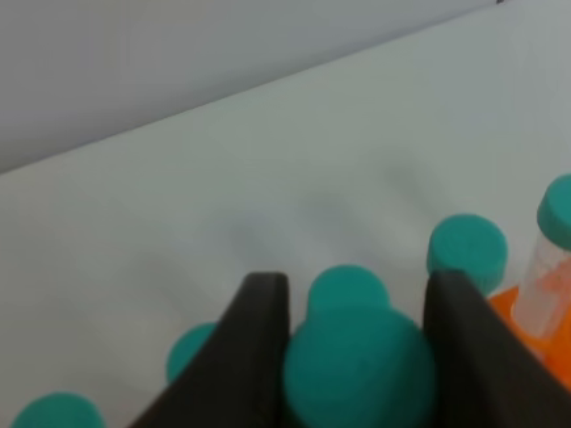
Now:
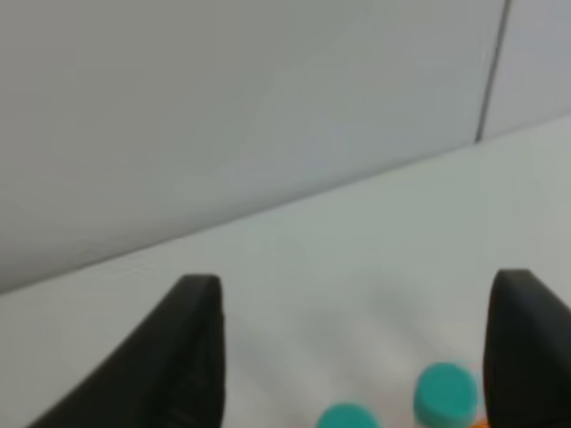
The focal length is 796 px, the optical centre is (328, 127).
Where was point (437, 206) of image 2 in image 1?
[456, 73]
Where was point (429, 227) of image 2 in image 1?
[448, 95]
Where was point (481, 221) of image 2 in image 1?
[506, 86]
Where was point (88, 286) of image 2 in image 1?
[68, 173]
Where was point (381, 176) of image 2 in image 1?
[391, 44]
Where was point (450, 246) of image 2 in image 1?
[472, 114]
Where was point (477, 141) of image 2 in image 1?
[498, 1]
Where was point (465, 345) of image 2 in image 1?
[492, 218]
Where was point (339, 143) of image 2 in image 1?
[342, 5]
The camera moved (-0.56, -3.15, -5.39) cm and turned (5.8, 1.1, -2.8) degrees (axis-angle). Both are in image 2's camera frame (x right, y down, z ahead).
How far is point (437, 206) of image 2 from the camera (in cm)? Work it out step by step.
Match in image 1: (456, 73)
Lens distortion: small
Corrected for the turn = (456, 73) rotated by (-5.8, -1.1, 2.8) degrees = (441, 160)
Shift in y = 160 − 206 = -46 px
Pixels from centre = 160 − 127 = 33 px
Depth = (focal length × move down − pixels from centre × move ahead) ÷ shift = (796 × (-3.15) − 33 × (-5.39)) ÷ (-46) = (-2507.4 − (-177.87)) ÷ (-46) = -2329.53 ÷ (-46) = 50.6 cm
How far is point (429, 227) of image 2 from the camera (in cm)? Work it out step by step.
Match in image 1: (448, 95)
Lens distortion: small
Corrected for the turn = (448, 95) rotated by (-5.8, -1.1, 2.8) degrees = (432, 181)
Shift in y = 181 − 227 = -46 px
Pixels from centre = 181 − 127 = 54 px
Depth = (focal length × move down − pixels from centre × move ahead) ÷ shift = (796 × (-3.15) − 54 × (-5.39)) ÷ (-46) = (-2507.4 − (-291.06)) ÷ (-46) = -2216.34 ÷ (-46) = 48.2 cm
